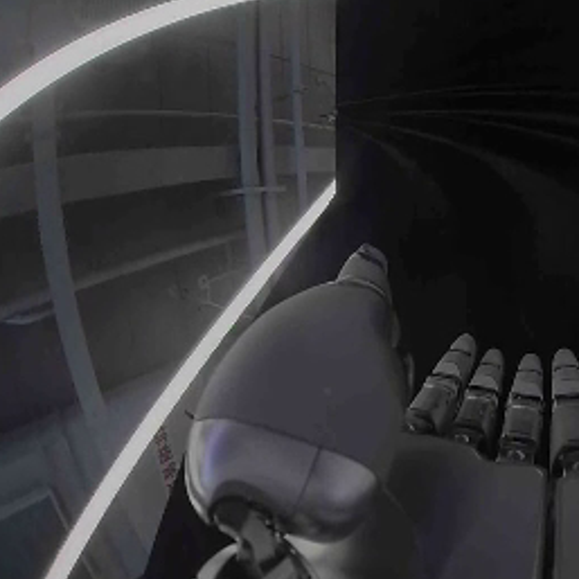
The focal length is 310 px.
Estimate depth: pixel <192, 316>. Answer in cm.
269.5cm
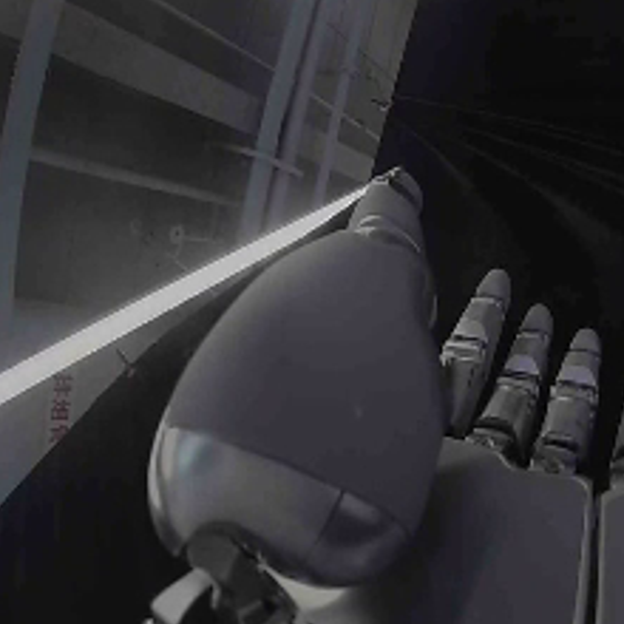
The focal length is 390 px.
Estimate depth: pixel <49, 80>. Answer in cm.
180.9cm
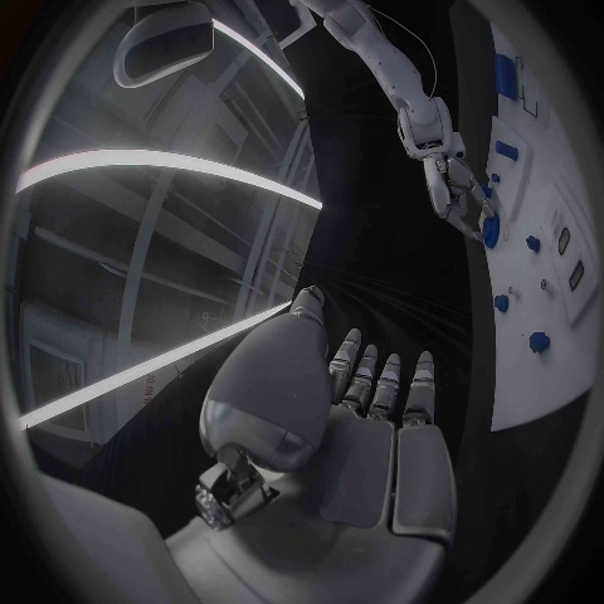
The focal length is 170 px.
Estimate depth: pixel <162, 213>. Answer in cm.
157.9cm
